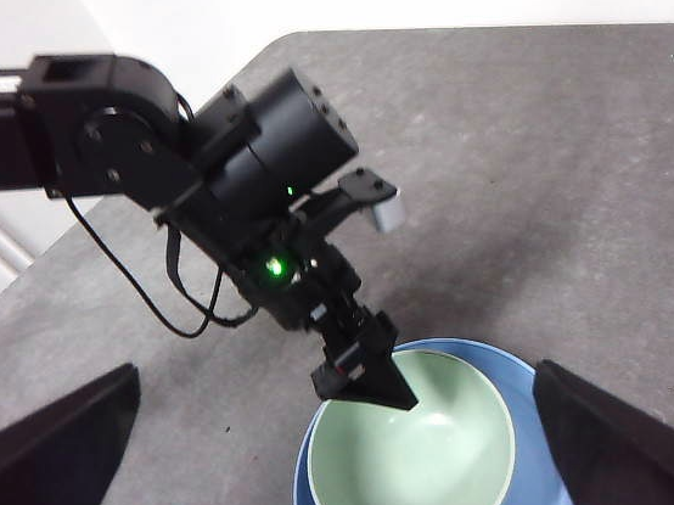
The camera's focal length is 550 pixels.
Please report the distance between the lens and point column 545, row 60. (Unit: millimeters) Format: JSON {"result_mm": 668}
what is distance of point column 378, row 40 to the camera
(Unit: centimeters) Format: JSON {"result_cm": 86.1}
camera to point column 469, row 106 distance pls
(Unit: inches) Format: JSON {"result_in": 26.1}
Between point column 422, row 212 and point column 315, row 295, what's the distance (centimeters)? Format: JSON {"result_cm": 29.6}
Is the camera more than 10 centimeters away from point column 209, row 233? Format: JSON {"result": true}
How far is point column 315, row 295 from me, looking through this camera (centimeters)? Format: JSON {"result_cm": 30.0}
